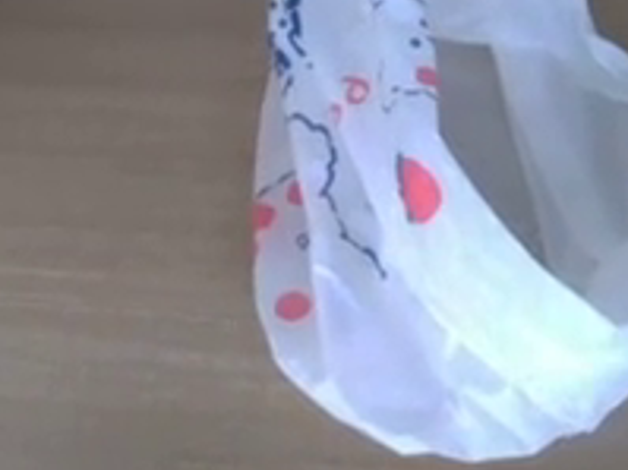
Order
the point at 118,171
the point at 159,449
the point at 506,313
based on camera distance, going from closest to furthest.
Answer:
the point at 506,313, the point at 159,449, the point at 118,171

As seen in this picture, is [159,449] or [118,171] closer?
[159,449]

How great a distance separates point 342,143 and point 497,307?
10.5cm

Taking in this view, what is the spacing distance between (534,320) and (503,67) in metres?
0.238

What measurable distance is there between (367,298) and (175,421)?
104mm

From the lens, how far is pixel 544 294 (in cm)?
40.7

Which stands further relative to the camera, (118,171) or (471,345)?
(118,171)

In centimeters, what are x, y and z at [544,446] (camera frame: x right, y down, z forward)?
(9.6, 9.0, 45.1)

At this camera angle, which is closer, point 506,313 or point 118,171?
point 506,313

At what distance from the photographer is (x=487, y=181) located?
0.583 metres

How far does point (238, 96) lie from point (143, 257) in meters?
0.128

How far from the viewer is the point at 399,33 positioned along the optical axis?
44.7 cm

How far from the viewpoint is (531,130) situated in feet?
1.961

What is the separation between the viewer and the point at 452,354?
0.442 meters

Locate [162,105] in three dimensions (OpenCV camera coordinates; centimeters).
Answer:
(-8.7, -7.3, 59.9)

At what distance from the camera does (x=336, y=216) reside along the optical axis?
470mm

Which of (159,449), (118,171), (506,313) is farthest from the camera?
(118,171)

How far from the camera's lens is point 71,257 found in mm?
523

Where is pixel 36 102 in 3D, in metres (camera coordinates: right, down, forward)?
(-0.158, -0.075, 0.588)

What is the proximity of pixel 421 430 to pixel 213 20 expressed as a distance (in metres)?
0.316

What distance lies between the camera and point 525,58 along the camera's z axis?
0.608 m

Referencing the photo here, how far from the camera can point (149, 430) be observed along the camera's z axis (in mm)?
466
